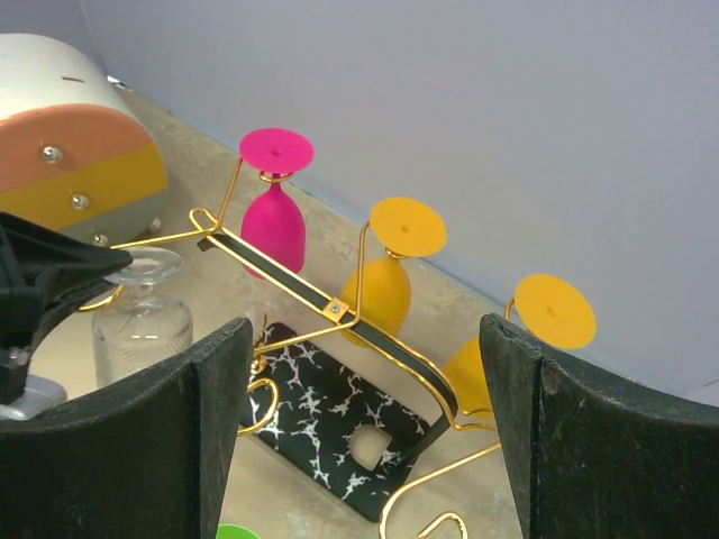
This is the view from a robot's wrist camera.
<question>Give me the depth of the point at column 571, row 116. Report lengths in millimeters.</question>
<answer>Its depth is about 491 millimeters.</answer>
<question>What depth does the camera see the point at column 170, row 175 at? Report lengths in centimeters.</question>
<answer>It's about 77.3 centimeters away.</answer>
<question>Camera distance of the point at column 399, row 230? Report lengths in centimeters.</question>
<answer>That's 40.9 centimeters.</answer>
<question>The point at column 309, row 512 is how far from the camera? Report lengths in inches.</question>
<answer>Close to 20.4 inches.</answer>
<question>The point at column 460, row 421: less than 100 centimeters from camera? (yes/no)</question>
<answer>Yes.</answer>
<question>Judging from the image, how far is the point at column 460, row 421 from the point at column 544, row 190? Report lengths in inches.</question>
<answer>Close to 12.9 inches.</answer>
